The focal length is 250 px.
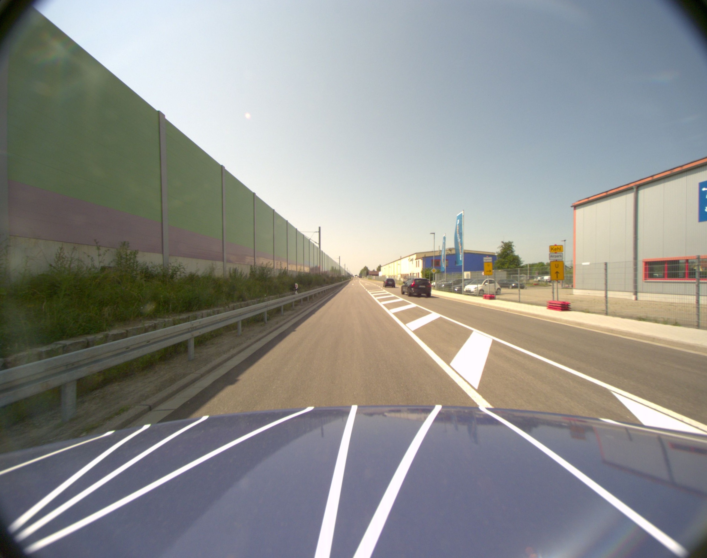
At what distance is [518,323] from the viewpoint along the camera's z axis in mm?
9428

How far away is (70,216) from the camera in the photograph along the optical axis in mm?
5448

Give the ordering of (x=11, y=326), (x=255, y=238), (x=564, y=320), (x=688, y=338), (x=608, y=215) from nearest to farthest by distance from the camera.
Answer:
(x=11, y=326), (x=688, y=338), (x=564, y=320), (x=255, y=238), (x=608, y=215)

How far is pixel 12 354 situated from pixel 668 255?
25.4 metres

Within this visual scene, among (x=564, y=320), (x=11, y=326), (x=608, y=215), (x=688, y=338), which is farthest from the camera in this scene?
(x=608, y=215)

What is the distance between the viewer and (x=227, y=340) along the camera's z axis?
6880 mm

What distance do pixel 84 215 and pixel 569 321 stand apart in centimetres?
1491

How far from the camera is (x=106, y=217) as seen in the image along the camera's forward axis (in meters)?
6.24

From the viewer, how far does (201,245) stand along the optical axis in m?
10.1

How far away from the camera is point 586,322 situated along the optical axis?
905 centimetres

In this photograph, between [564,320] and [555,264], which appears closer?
[564,320]

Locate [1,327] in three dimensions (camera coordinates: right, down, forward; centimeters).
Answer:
(-523, 68, 368)

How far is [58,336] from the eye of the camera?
4168 millimetres

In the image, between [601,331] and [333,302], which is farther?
[333,302]

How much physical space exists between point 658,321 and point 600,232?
12002mm

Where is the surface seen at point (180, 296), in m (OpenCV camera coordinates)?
(-5.30, 0.43, 7.55)

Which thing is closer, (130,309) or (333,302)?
(130,309)

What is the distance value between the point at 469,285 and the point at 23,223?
24.8 m

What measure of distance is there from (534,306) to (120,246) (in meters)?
18.4

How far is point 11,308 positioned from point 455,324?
1044cm

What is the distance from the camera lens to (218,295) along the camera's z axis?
9.03 meters

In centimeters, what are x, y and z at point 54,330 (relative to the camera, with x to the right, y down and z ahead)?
(-505, 82, 418)

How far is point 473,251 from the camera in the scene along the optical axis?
220 ft
